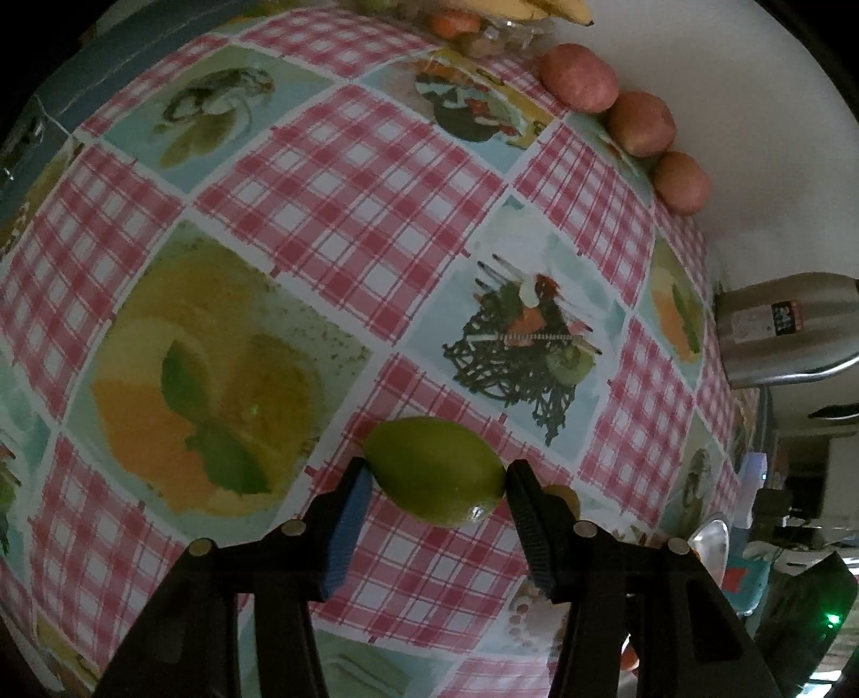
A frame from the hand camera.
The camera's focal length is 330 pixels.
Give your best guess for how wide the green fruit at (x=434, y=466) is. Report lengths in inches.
My estimate is 1.4 inches.

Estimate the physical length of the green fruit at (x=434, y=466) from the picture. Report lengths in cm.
About 5.1 centimetres.

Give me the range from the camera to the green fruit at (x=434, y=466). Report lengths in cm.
Looks like 10.1 centimetres.

